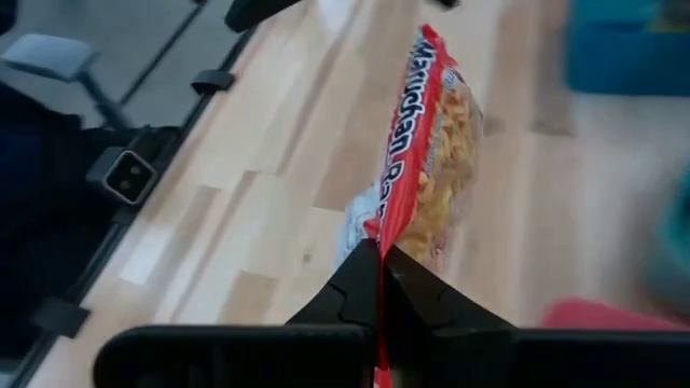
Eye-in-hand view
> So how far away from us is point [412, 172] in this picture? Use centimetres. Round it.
11 centimetres
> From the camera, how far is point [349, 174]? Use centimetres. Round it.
34 centimetres
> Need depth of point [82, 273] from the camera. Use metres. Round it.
0.34 metres
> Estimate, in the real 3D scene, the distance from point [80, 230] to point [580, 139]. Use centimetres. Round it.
80 centimetres
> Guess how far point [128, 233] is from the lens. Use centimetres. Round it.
35 centimetres
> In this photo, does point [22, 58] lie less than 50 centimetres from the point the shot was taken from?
Nope
